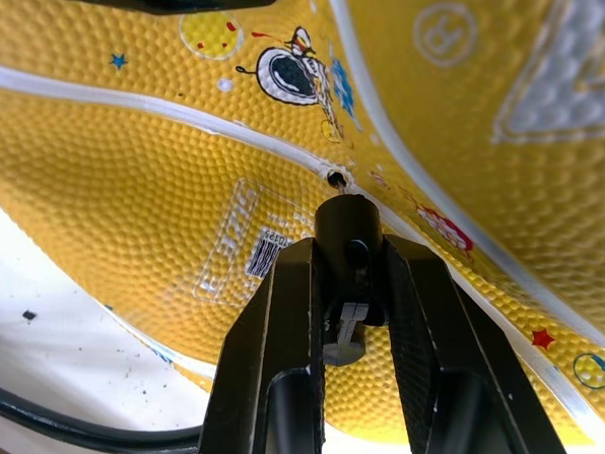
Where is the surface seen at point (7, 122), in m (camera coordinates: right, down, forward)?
(-0.070, -0.025, 0.095)

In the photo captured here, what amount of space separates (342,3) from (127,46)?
0.180 ft

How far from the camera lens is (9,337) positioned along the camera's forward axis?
0.551 ft

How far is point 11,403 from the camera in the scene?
15.8 cm

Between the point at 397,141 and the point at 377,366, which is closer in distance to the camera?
the point at 397,141

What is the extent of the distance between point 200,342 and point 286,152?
0.06 metres

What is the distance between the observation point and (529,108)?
0.06 meters

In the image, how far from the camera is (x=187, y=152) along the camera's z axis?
0.347 ft

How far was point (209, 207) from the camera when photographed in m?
0.11

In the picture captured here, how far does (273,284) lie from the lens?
0.249 ft

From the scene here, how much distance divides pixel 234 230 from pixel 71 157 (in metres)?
0.04

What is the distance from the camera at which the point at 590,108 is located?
0.184 feet

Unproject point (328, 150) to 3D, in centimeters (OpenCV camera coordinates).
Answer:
(0.7, -2.1, 10.8)

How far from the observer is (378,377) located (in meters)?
0.10

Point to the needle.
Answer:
(347, 228)

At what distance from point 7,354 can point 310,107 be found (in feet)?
0.54

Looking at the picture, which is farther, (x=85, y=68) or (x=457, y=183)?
(x=85, y=68)

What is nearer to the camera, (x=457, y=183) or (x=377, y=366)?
(x=457, y=183)
